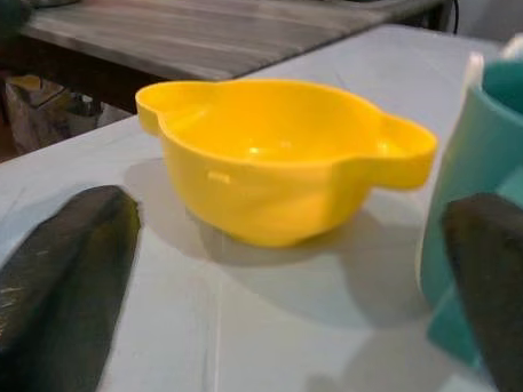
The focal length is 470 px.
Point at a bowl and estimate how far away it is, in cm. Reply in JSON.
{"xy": [239, 167], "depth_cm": 17.3}
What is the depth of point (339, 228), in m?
0.23
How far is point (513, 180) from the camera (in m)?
0.12
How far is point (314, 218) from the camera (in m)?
0.19
